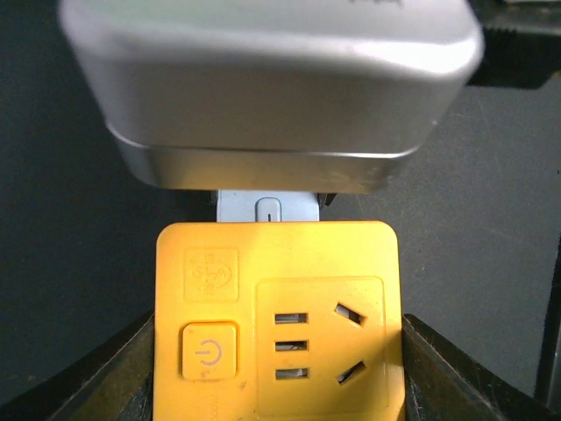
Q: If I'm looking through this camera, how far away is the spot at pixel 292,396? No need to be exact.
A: 0.08 meters
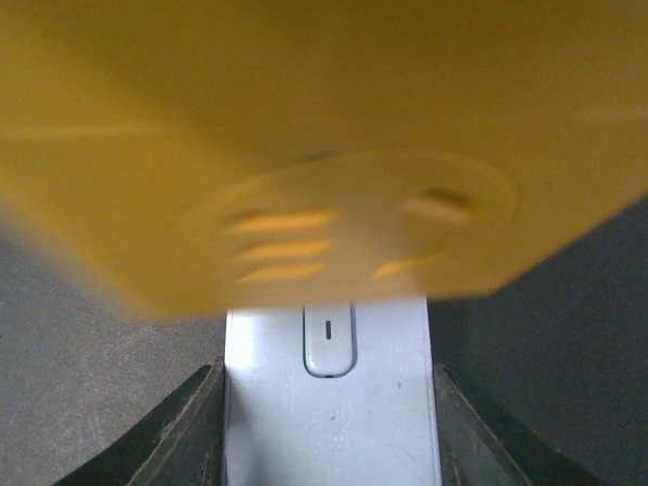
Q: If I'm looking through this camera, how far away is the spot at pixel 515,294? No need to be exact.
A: 0.12 meters
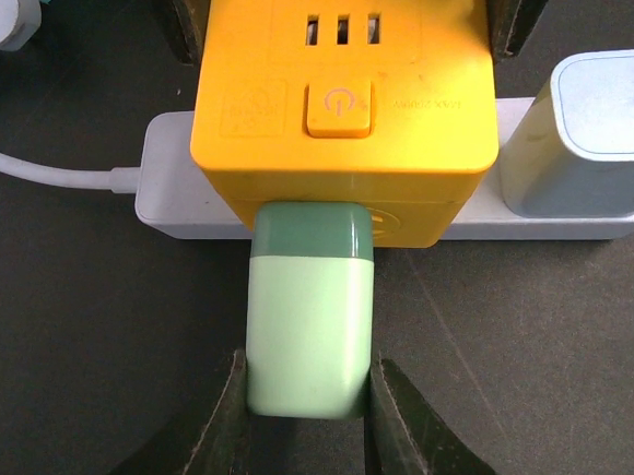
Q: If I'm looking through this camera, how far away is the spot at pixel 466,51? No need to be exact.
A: 0.08 meters
